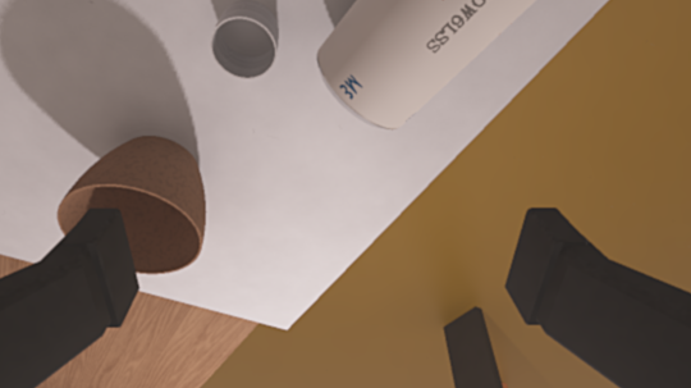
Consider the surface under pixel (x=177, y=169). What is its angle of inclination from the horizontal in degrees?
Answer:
77
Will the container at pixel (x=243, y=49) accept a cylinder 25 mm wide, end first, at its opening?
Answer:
yes
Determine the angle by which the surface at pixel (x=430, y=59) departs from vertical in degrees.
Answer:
85
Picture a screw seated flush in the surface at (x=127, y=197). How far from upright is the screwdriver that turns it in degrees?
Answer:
70
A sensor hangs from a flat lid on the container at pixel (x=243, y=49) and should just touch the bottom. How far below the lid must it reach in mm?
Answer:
24
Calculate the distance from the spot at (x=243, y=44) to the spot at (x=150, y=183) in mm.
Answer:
106
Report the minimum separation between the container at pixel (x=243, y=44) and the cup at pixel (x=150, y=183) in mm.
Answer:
80
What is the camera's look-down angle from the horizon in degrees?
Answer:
45
